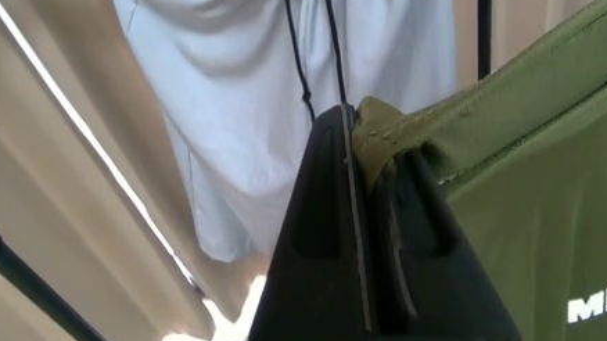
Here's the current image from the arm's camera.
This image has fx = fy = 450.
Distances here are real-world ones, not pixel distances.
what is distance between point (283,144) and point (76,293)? 57.9 cm
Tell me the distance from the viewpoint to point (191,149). 60.8 cm
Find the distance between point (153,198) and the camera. 81.7 cm
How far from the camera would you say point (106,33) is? 65.5 cm
